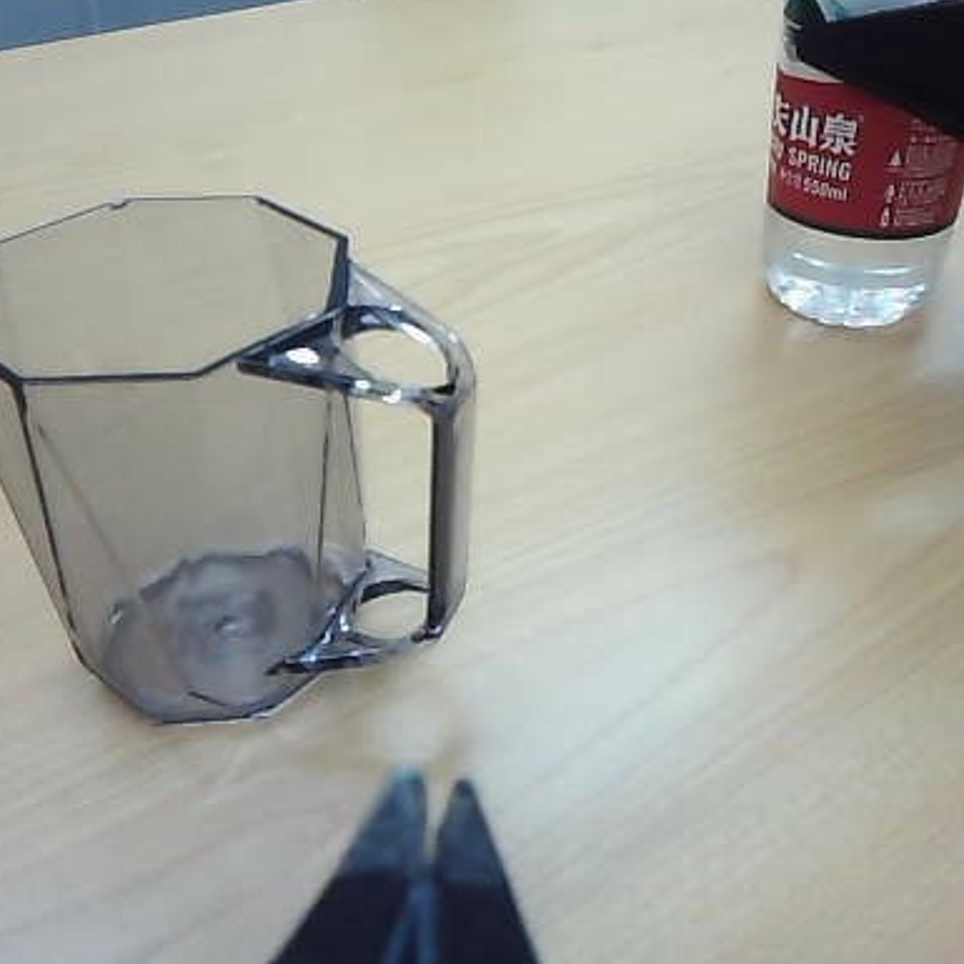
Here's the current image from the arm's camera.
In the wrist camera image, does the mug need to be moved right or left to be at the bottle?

right

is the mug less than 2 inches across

Nope

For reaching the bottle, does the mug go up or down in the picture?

up

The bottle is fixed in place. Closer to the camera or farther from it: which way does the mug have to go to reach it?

farther

